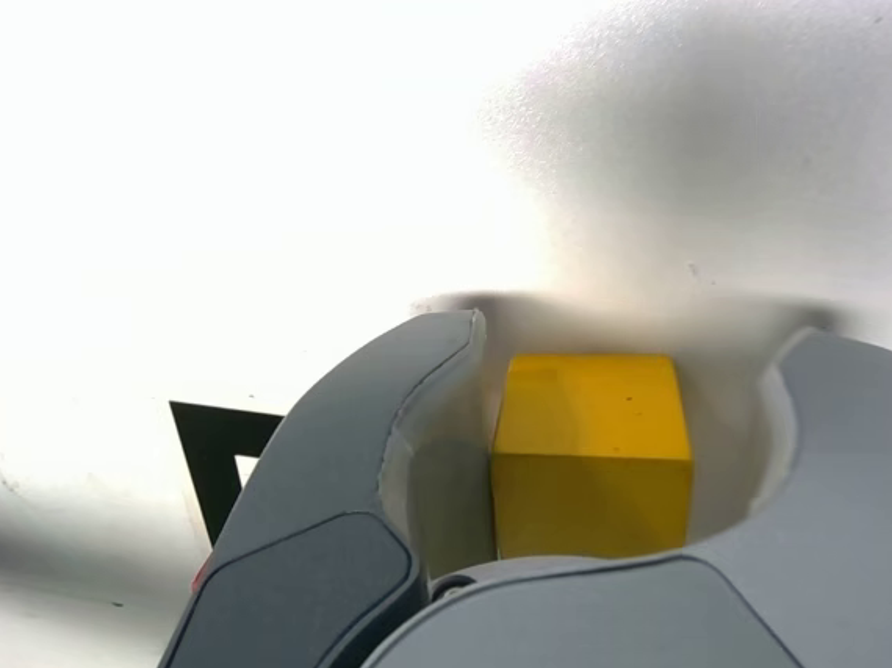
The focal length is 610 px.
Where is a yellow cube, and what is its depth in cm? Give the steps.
Position in the image: (593, 459)
Edge pixels: (493, 455), (690, 455)
Size in pixels = 690 - 493 = 197 px
Physical size ≈ 3.8 cm
Depth = focal length * physical size / size in pixels = 610 * 3.8 / 197 = 11.8 cm
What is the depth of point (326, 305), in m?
0.158
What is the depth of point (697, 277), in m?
0.138
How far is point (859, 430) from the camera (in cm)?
7.5
